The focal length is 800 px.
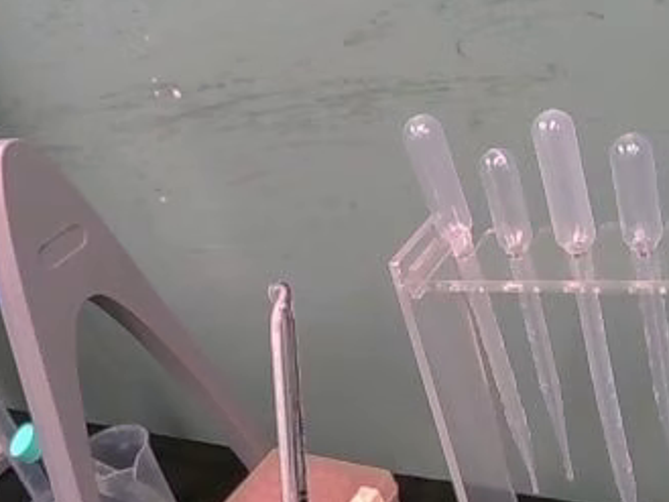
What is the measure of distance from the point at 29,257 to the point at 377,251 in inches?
17.88

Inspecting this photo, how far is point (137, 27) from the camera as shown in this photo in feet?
2.550

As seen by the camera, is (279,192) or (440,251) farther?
(279,192)

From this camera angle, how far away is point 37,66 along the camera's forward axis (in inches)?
34.52

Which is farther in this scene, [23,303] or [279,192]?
[279,192]

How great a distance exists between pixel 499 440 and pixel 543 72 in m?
0.315

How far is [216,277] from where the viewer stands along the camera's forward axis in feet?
2.954

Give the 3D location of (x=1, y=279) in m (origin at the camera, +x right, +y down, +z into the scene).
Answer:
(-0.147, 0.013, 0.345)

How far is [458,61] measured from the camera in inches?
24.89

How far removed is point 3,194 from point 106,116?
55.0 cm

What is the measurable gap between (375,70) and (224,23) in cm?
15.2

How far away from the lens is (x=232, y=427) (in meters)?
0.465

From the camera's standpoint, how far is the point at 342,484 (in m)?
0.415

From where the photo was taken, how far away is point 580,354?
2.127 feet

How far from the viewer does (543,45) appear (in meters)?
0.593

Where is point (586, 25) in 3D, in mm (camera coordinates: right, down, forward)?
(173, -155, 571)

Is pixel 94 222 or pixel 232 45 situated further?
pixel 232 45

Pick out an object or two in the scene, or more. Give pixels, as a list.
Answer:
- rod [291, 486]
